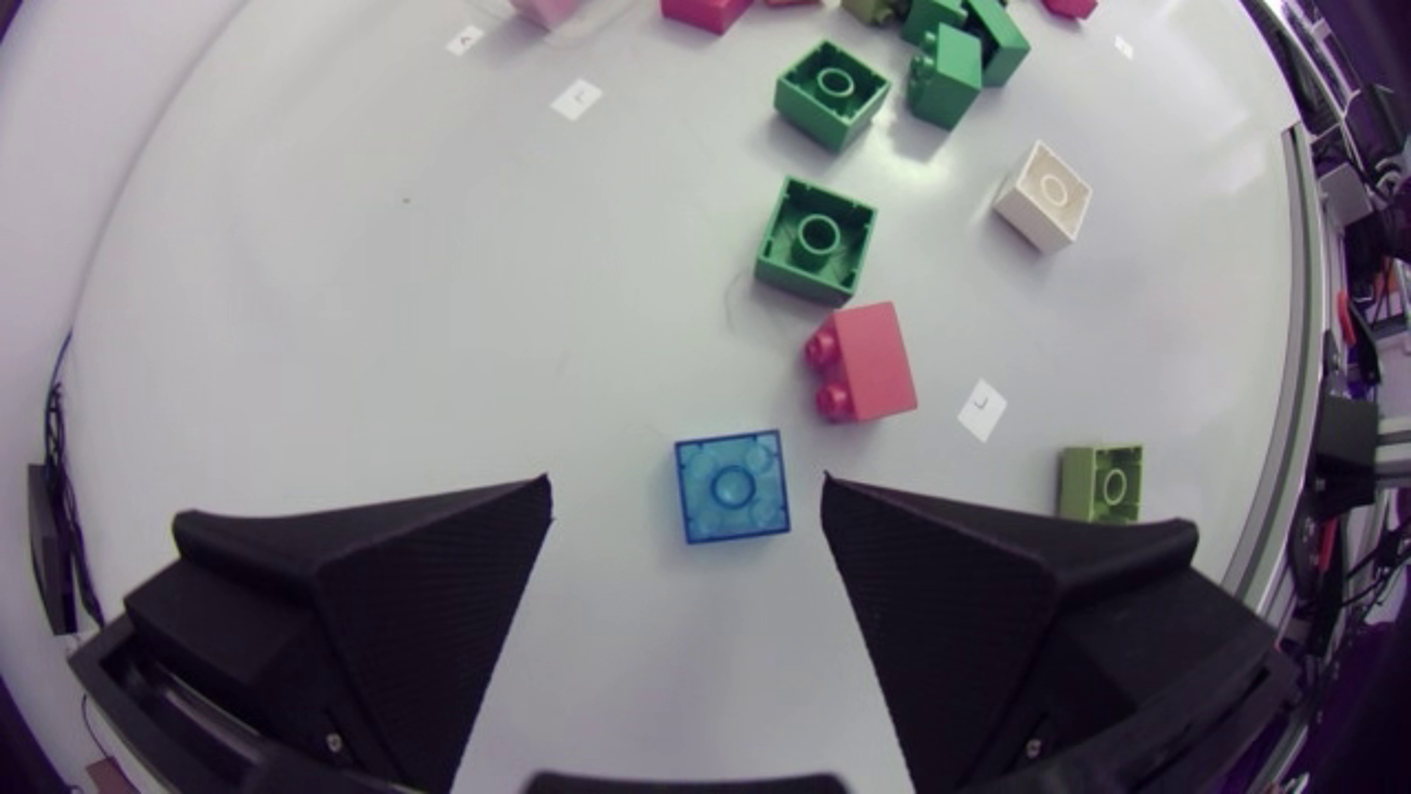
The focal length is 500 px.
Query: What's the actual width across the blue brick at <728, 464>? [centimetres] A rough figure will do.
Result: 3 centimetres.
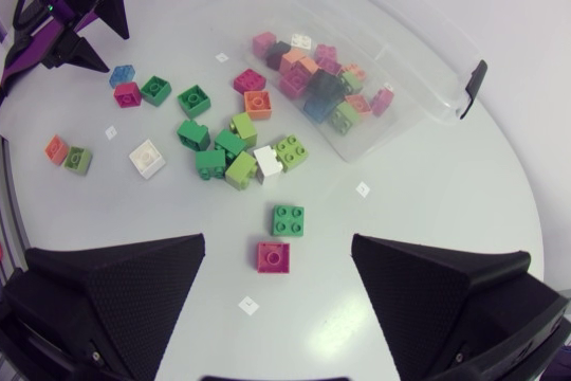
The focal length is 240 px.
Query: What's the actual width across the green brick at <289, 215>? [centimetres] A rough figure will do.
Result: 3 centimetres.
